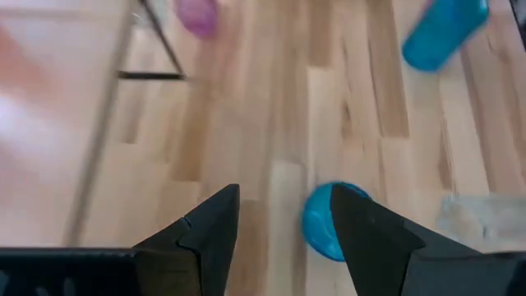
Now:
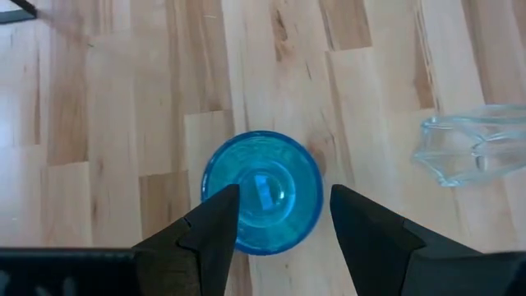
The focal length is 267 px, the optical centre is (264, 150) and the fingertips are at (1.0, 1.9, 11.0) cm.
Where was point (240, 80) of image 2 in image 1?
[315, 145]
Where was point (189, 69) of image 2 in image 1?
[280, 130]
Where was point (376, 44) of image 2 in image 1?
[412, 138]
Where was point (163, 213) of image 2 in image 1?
[248, 231]
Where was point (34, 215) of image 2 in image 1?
[153, 215]
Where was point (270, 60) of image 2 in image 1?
[338, 136]
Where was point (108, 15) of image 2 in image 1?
[229, 86]
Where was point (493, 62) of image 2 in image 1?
[496, 162]
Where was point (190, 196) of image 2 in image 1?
[269, 219]
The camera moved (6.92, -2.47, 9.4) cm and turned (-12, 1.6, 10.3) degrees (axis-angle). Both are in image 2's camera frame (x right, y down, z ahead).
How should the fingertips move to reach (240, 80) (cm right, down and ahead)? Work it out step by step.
In image 1: (315, 145)
Lens distortion: small
Corrected for the turn = (315, 145) rotated by (12, -1.6, -10.3) degrees = (302, 80)
Disparity in x = 302 - 240 = 62 px
Pixels from centre = 302 - 264 = 38 px
Depth = (focal length * move right - pixels from centre * move ahead) / disparity = (267 * 6.92 - 38 * 9.4) / 62 = (1847.64 - 357.2) / 62 = 1490.44 / 62 = 24.0 cm
Right of the camera = (x - centre x) * depth / focal length = (240 - 264) * 24.0 / 267 = -2.2 cm
Down from the camera = (y - centre y) * depth / focal length = (80 - 150) * 24.0 / 267 = -6.3 cm
Offset = (right, down, depth) - fingertips = (-2.2, -6.3, 24.0) - (1.0, 1.9, 11.0) = (-3.2, -8.2, 13.0) cm
Between the fingers? no
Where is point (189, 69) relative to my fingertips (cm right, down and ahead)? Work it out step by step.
In image 1: (280, 130)
Lens distortion: small
Corrected for the turn = (280, 130) rotated by (12, -1.6, -10.3) degrees = (264, 70)
Disparity in x = 264 - 189 = 75 px
Pixels from centre = 264 - 264 = 0 px
Depth = (focal length * move right - pixels from centre * move ahead) / disparity = (267 * 6.92 - 0 * 9.4) / 75 = (1847.64 - 0) / 75 = 1847.64 / 75 = 24.6 cm
Right of the camera = (x - centre x) * depth / focal length = (189 - 264) * 24.6 / 267 = -6.9 cm
Down from the camera = (y - centre y) * depth / focal length = (69 - 150) * 24.6 / 267 = -7.5 cm
Offset = (right, down, depth) - fingertips = (-6.9, -7.5, 24.6) - (1.0, 1.9, 11.0) = (-7.9, -9.4, 13.6) cm
Between the fingers? no
